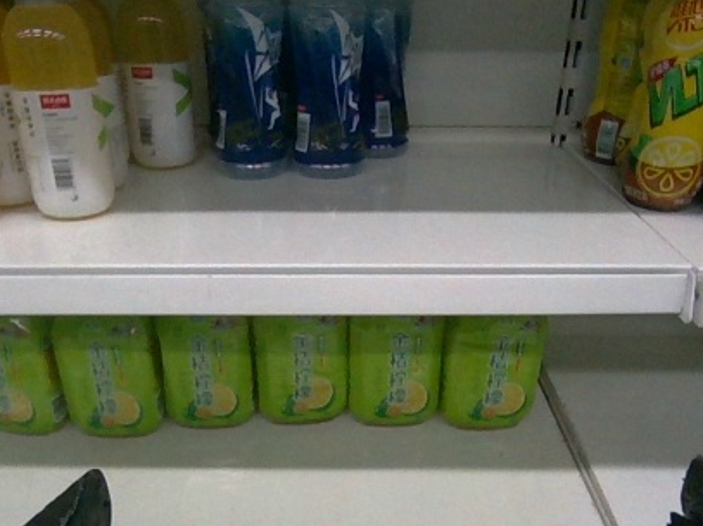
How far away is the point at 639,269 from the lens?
503mm

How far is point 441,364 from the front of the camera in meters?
0.724

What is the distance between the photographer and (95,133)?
55.4 cm

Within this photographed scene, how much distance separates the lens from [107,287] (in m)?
0.482

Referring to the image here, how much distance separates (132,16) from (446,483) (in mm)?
531

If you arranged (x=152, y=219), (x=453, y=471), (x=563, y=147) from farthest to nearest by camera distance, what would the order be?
(x=563, y=147) > (x=453, y=471) > (x=152, y=219)

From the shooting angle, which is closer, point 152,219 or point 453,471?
point 152,219

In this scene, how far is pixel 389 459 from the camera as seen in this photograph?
69.3cm

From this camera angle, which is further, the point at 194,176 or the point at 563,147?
the point at 563,147

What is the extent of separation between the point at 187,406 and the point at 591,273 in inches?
16.67

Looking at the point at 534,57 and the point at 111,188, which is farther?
the point at 534,57

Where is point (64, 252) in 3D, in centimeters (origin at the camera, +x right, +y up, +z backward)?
(-21.3, 0.8, -51.0)

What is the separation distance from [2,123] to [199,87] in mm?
217

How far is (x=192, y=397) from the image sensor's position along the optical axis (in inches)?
27.63

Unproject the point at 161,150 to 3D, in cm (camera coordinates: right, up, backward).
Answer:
(-18.8, 11.0, -69.2)

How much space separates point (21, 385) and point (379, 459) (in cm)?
37.1

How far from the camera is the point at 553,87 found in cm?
79.8

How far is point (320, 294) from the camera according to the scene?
491 millimetres

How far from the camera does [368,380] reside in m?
0.711

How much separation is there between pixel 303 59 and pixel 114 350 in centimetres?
32.8

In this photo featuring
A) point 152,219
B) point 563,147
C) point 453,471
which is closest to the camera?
point 152,219

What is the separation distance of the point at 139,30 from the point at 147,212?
7.21 inches

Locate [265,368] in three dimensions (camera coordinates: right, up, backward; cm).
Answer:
(-8.9, -10.9, -70.4)
